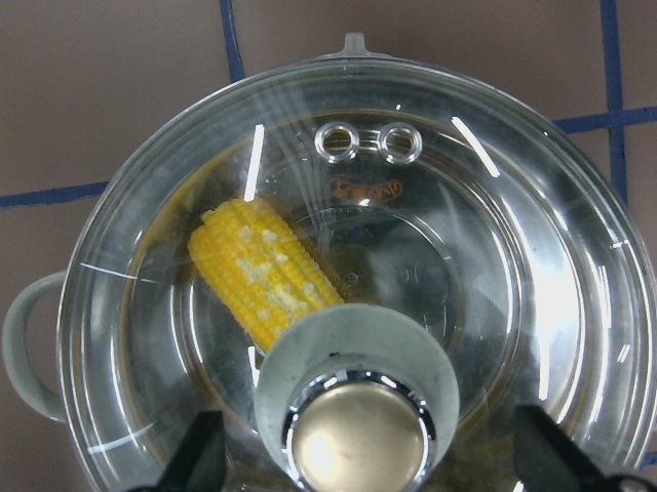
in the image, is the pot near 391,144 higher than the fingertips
yes

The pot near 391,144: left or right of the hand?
right

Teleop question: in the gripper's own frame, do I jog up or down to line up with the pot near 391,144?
up

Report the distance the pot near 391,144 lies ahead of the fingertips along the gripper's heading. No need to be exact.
6 cm

